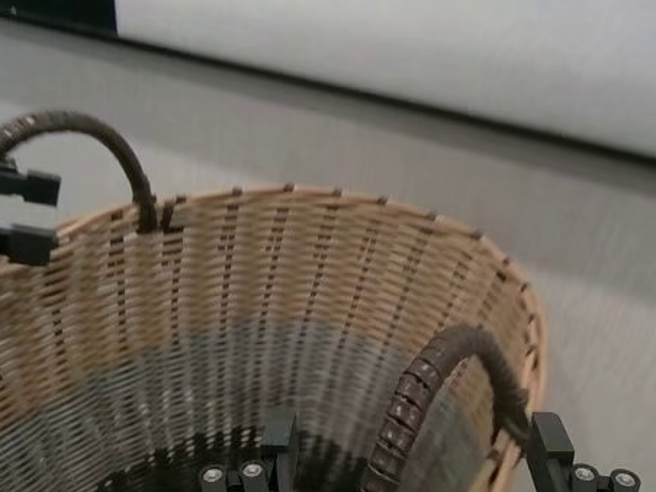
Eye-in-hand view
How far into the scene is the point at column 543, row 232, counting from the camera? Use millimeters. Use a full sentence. The camera is separated from the point at column 543, row 232 by 511 mm.
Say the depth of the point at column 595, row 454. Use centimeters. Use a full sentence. Measured from the camera, the point at column 595, row 454 is 55.0 cm away.
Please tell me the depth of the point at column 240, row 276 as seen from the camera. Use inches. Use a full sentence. Looking through the camera, the point at column 240, row 276 is about 18.0 in away.
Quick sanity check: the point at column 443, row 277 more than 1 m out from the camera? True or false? False.
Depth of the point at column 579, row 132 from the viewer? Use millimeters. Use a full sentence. The point at column 579, row 132 sits 448 mm from the camera.
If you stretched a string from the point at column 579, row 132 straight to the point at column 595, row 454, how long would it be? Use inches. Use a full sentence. The segment joining the point at column 579, row 132 and the point at column 595, row 454 has a length of 12.9 in.
